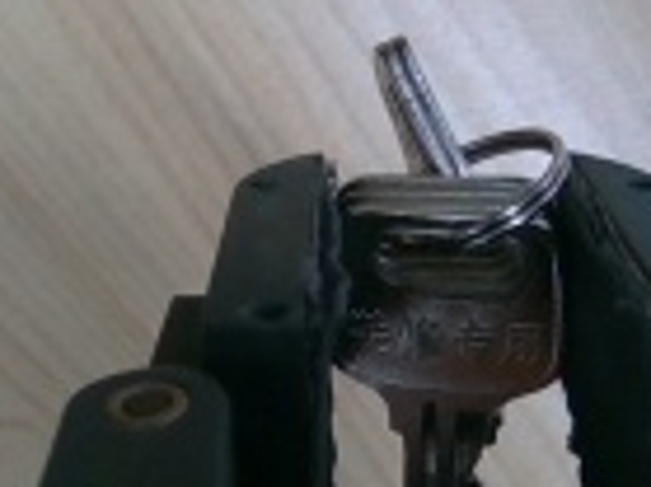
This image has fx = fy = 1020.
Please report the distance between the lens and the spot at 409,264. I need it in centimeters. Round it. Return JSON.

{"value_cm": 10}

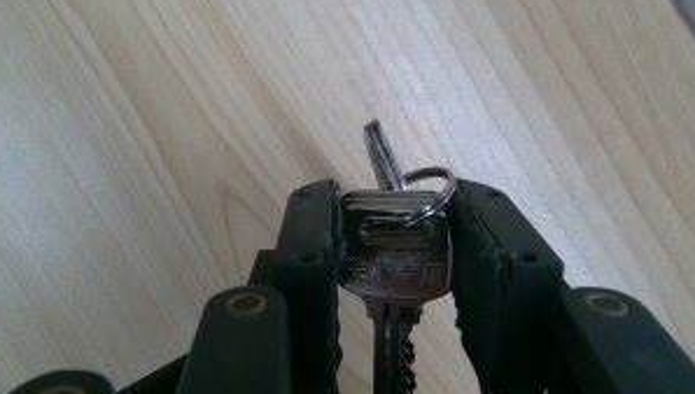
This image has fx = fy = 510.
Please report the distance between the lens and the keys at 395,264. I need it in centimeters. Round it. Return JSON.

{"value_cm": 10}

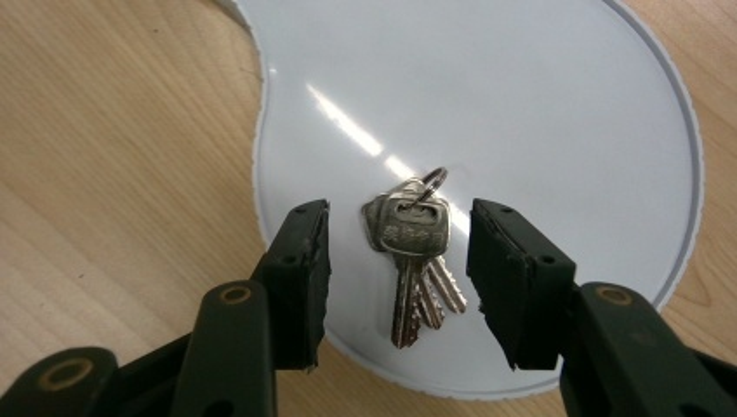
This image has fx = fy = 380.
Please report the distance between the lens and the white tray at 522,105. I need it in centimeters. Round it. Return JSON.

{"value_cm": 15}

